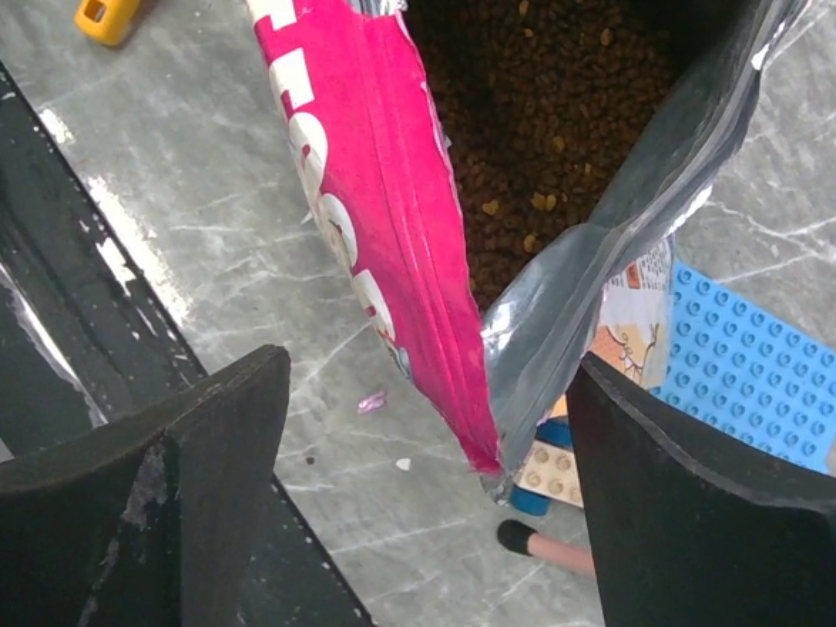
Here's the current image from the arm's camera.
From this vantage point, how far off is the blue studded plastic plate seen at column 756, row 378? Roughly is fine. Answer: 438 mm
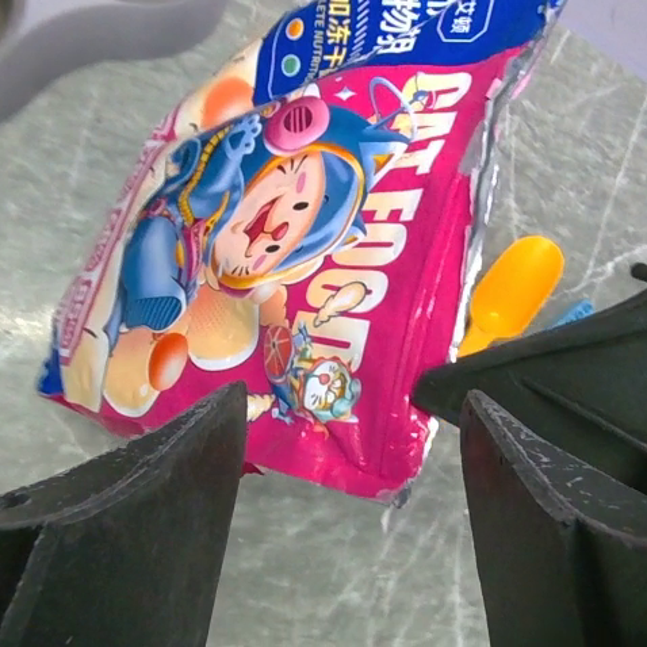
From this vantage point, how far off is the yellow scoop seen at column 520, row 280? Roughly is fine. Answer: 547 mm
